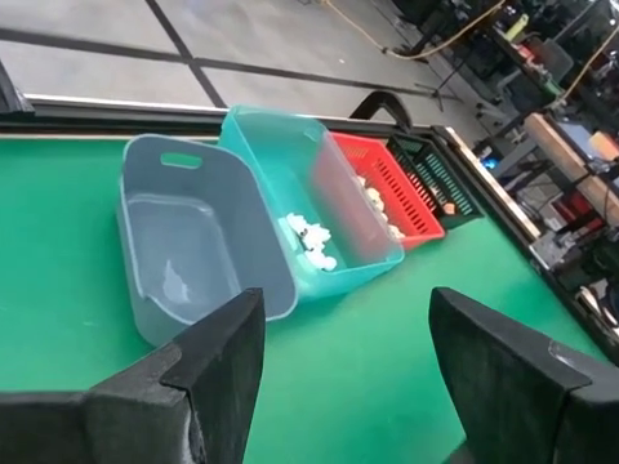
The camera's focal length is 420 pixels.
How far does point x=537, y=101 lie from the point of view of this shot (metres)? 4.321 metres
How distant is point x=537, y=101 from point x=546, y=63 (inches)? 17.3 inches
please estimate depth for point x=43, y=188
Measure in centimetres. 29.4 centimetres
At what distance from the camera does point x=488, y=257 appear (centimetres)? 67.1 centimetres
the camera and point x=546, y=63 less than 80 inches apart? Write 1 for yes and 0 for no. 0
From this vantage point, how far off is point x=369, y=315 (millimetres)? 418 millimetres
